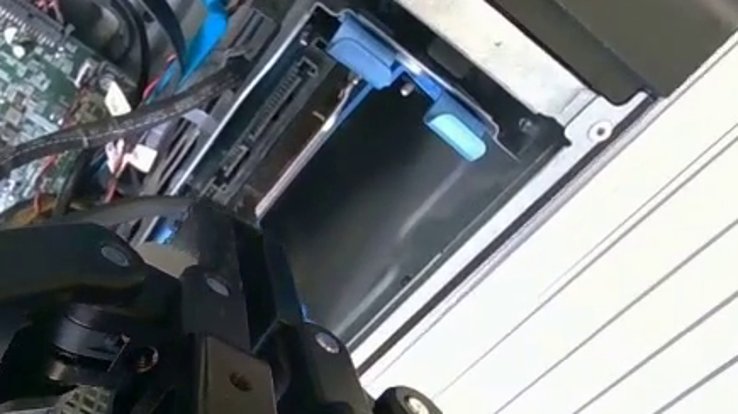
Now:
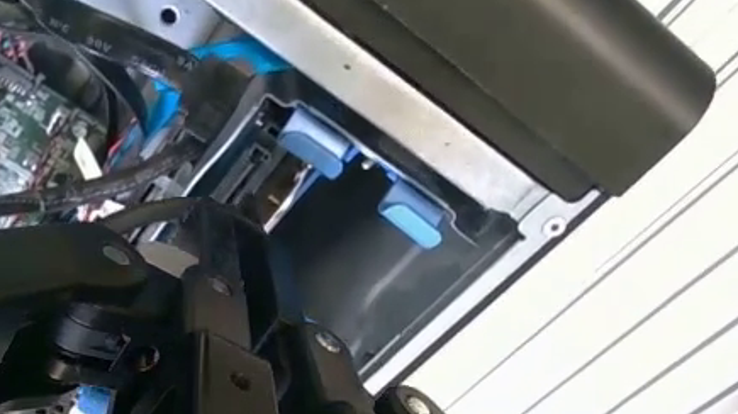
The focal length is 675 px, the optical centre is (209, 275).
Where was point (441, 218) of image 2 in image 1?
[485, 132]
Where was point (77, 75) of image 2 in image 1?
[104, 28]
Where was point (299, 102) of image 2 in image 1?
[348, 11]
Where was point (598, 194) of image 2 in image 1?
[645, 96]
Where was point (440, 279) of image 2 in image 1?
[482, 196]
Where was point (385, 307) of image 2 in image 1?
[424, 233]
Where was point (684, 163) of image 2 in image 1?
[708, 116]
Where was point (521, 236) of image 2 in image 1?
[567, 142]
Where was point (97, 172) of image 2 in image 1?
[130, 115]
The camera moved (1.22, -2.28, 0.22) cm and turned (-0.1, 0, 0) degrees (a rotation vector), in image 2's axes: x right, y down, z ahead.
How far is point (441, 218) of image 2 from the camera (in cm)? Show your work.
In image 1: (485, 132)
Lens distortion: small
Without the rotation = (485, 132) rotated by (0.1, 0, 0) degrees = (485, 131)
Parallax in y = 131 - 218 = -87 px
Pixels from centre = 131 - 275 = -144 px
Depth = (focal length · move down - pixels from centre · move ahead) / parallax = (675 · (-2.28) - (-144) · 0.22) / (-87) = (-1539 - (-31.68)) / (-87) = -1507.32 / (-87) = 17.3 cm
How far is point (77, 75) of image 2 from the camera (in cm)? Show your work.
In image 1: (104, 28)
Lens distortion: small
Without the rotation = (104, 28) rotated by (0.1, 0, 0) degrees = (104, 27)
Parallax in y = 27 - 75 = -48 px
Pixels from centre = 27 - 275 = -248 px
Depth = (focal length · move down - pixels from centre · move ahead) / parallax = (675 · (-2.28) - (-248) · 0.22) / (-48) = (-1539 - (-54.56)) / (-48) = -1484.44 / (-48) = 30.9 cm
